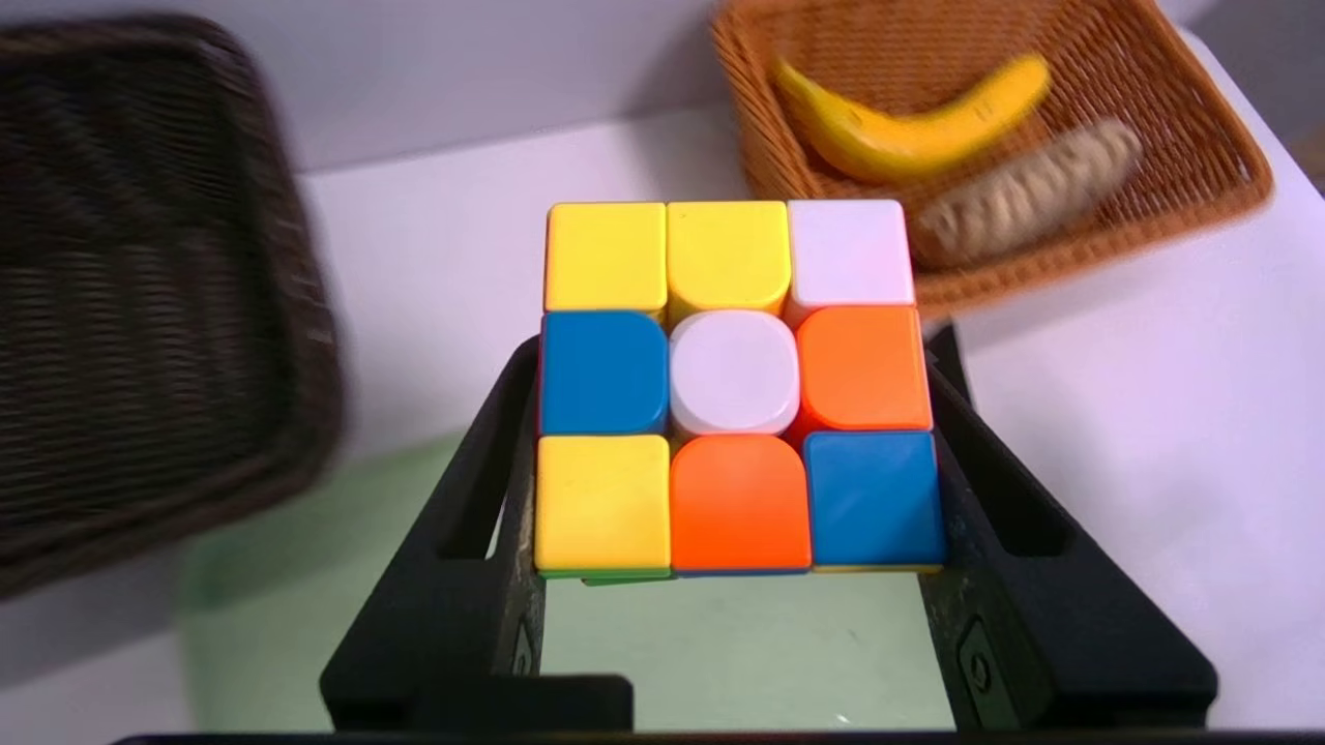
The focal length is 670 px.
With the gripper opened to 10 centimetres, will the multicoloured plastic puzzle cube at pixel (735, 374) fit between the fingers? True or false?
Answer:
True
